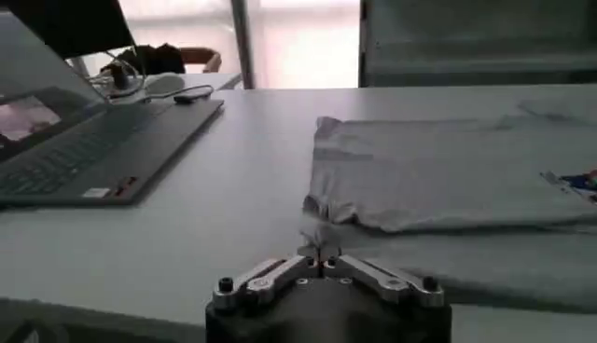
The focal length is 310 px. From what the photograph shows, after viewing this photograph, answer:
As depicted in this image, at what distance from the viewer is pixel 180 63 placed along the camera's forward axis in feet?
5.628

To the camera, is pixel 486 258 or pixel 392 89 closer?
pixel 486 258

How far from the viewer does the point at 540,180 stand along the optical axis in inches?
12.87

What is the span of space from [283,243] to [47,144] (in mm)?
452

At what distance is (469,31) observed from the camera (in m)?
1.358

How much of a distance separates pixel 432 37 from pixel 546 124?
1.128 metres

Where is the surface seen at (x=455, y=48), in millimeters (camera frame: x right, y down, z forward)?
(652, -532, 1276)

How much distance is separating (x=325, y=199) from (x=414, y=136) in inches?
8.01

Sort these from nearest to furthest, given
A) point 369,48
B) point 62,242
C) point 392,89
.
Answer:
point 62,242 < point 392,89 < point 369,48

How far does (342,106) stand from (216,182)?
1.009ft

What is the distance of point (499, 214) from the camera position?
0.278m

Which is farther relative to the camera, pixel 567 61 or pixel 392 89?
pixel 567 61

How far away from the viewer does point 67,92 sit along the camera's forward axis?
1.914ft

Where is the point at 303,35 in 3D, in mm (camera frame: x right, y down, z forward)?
(23, -773, 1701)

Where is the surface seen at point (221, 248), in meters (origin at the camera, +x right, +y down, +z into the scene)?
(-0.069, 0.065, 0.273)

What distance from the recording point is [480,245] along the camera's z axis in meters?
0.251

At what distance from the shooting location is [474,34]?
136.3cm

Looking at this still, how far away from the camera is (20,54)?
1.818 feet

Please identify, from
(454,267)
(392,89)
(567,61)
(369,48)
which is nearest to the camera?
(454,267)

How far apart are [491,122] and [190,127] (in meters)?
0.473

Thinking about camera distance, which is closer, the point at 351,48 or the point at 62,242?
the point at 62,242

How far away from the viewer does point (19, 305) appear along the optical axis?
0.241m

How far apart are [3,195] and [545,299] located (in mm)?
534
